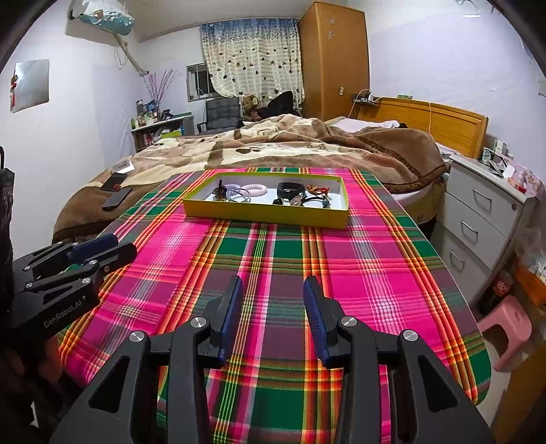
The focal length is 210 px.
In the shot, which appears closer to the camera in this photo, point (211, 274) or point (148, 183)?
point (211, 274)

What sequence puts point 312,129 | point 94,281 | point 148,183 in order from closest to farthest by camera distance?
1. point 94,281
2. point 148,183
3. point 312,129

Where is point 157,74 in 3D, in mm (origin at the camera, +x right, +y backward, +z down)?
(-1556, -1955, -2108)

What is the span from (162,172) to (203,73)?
2.309m

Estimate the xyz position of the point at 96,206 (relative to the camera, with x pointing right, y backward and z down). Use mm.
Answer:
(-632, -560, -82)

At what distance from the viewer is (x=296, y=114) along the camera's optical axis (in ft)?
8.000

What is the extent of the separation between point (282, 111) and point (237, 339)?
267.9 centimetres

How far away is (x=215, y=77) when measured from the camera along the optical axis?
2110 millimetres

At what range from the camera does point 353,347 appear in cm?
6.3

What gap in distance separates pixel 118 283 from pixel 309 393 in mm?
258

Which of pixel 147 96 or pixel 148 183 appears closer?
pixel 148 183

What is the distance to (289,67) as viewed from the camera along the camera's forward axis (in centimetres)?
214.8

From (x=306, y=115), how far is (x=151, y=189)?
228.7 cm

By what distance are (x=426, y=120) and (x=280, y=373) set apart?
160.7cm

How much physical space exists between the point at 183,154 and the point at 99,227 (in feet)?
2.036

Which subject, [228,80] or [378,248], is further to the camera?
[228,80]

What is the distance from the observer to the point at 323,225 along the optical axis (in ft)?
1.027

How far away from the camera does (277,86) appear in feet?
7.617

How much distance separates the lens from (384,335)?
2.80 inches

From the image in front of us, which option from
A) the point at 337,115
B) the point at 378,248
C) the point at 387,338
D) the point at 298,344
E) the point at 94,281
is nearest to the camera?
the point at 387,338

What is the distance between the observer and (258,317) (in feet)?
0.621

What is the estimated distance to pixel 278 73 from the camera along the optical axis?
7.263ft

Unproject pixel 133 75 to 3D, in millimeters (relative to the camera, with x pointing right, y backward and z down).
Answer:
(-1792, -1724, -1990)
